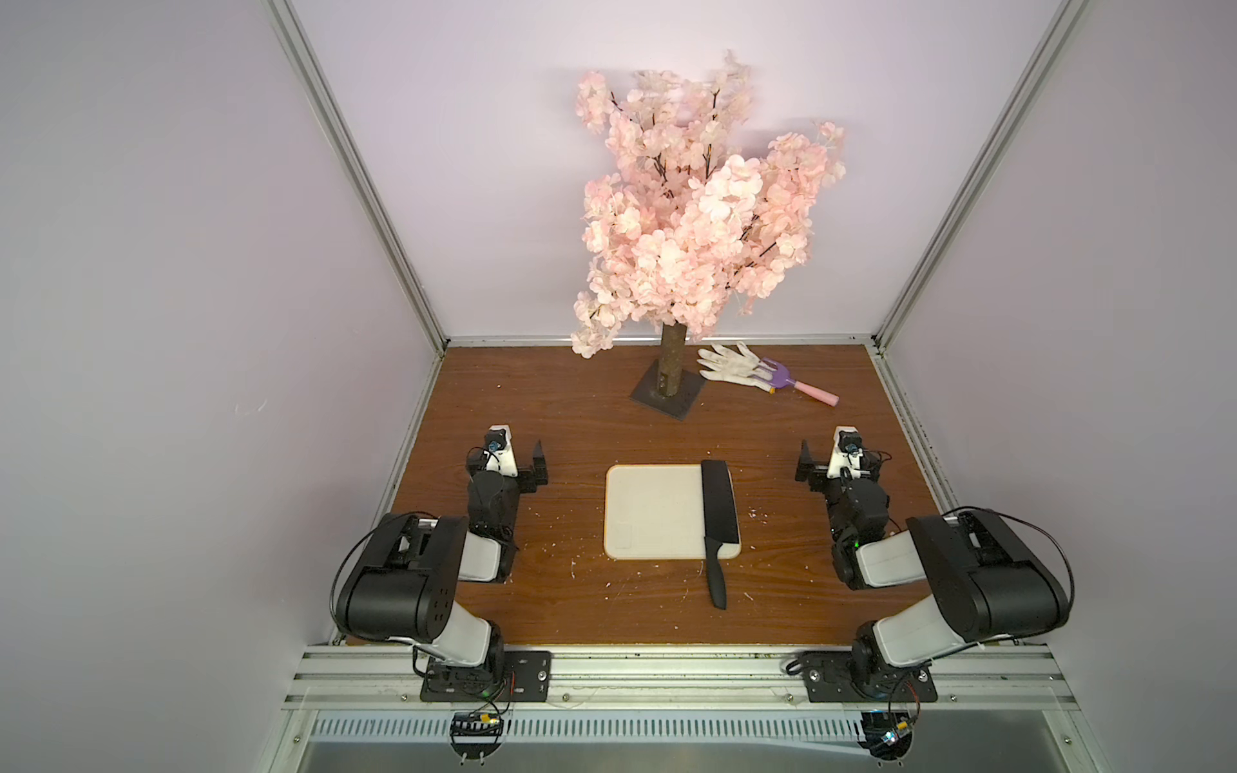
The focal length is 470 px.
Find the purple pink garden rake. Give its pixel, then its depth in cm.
(781, 378), 113.6 cm
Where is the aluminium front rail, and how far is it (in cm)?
(1002, 676), 75.3 cm
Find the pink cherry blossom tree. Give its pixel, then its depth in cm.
(682, 227), 61.7 cm
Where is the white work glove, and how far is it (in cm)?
(718, 361), 118.7 cm
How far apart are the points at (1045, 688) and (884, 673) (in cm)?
33.9
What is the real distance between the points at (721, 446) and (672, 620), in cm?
37.6
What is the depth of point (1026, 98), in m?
0.789
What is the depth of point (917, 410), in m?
1.144
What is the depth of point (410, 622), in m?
0.446
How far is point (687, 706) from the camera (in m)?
0.729
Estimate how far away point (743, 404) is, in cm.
111.3
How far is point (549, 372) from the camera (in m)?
1.170
